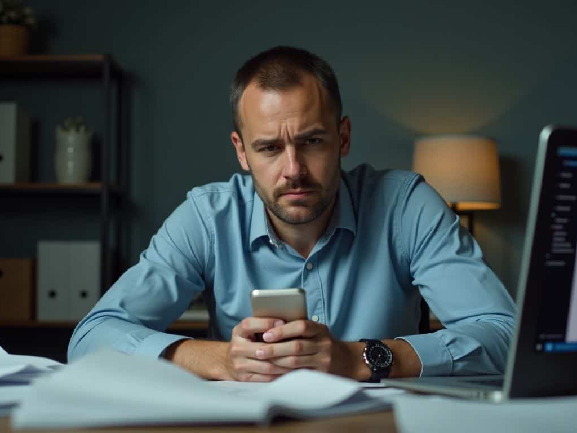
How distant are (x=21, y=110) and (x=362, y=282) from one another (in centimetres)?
213

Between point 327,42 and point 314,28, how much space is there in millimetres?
90

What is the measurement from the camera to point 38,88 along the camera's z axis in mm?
3328

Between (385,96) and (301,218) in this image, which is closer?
(301,218)

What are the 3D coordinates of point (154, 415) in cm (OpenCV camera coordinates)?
(-11, 17, 61)

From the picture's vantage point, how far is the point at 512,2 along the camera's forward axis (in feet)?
11.1

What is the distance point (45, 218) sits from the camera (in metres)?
3.29

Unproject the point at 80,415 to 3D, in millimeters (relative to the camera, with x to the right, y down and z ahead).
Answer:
(-177, 169, 604)

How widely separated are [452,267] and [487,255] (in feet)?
6.60

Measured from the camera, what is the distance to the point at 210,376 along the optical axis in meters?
1.11

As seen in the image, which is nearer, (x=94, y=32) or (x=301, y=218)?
(x=301, y=218)

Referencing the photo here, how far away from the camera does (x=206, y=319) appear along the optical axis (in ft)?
9.25

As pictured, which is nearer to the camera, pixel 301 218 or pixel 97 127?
pixel 301 218

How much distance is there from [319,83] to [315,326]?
657 mm

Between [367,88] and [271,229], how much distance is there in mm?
1959

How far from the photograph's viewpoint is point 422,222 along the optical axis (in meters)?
1.52

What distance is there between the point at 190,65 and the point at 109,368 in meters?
2.82

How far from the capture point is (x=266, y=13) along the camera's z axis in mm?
3365

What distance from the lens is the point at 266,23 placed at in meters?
3.36

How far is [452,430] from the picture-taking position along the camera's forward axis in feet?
1.83

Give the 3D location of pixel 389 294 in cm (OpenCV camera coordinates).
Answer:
(22, 17, 154)
